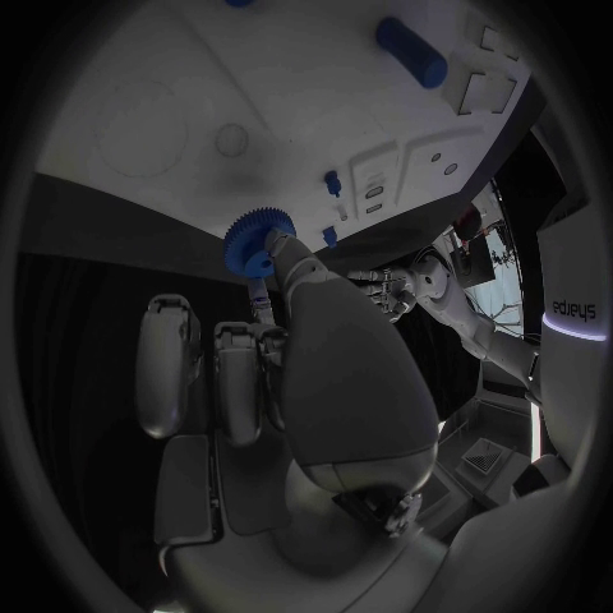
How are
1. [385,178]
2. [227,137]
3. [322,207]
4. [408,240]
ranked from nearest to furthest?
[227,137], [385,178], [322,207], [408,240]

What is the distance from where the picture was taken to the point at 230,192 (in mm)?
135

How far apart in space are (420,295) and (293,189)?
0.405m

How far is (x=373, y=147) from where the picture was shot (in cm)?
12.9

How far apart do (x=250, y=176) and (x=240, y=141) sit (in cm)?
3.3

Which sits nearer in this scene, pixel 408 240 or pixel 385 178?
pixel 385 178

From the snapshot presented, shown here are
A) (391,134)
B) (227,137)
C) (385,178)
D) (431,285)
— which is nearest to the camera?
(227,137)

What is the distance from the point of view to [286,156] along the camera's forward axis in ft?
0.400

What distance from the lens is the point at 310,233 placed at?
10.18 inches

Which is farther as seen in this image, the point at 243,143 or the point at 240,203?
the point at 240,203

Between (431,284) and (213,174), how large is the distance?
18.20 inches

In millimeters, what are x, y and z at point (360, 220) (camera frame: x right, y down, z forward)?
(91, -106, 245)

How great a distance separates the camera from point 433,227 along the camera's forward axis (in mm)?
394

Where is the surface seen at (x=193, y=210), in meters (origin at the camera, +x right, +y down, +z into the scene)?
(-0.103, -0.073, 0.133)

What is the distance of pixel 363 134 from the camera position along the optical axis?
4.51 inches

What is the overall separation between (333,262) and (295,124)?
35.3cm

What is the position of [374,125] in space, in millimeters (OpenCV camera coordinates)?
(61, -122, 106)

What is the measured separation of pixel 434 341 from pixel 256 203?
1.428m

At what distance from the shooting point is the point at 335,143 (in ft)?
0.394

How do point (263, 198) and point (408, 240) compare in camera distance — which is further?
point (408, 240)

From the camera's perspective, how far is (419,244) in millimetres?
520

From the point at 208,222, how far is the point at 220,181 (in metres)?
0.050

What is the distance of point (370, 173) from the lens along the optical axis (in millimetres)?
153
